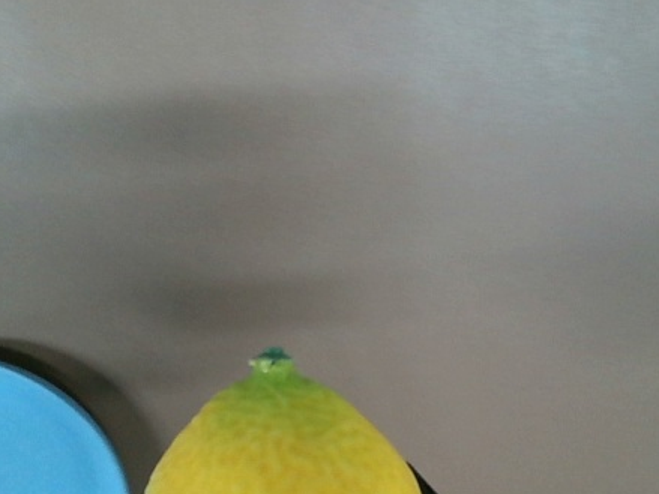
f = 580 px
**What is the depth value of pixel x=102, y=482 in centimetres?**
Pixel x=102, y=482 sits about 36.2 centimetres away.

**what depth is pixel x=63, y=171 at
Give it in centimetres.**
Around 32.5 centimetres.

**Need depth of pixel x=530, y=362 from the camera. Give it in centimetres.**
It's roughly 34.5 centimetres from the lens.

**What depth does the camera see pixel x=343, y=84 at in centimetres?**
It's 30.7 centimetres away.

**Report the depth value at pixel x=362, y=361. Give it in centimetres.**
Pixel x=362, y=361 sits about 34.9 centimetres away.

